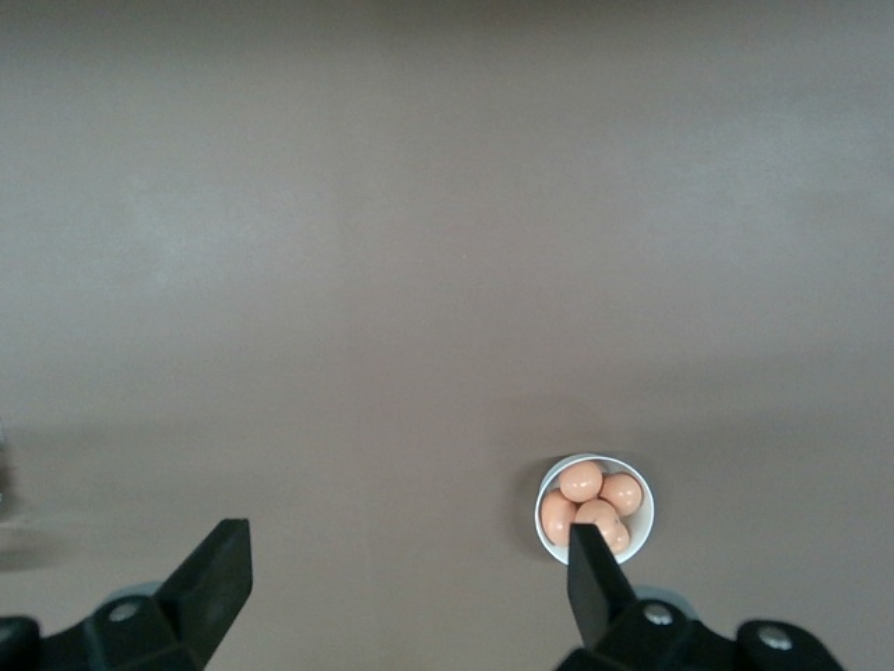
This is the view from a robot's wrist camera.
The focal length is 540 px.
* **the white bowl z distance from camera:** 53.5 cm.
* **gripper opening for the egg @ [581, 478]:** 4.2 cm.
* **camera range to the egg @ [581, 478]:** 51.9 cm.
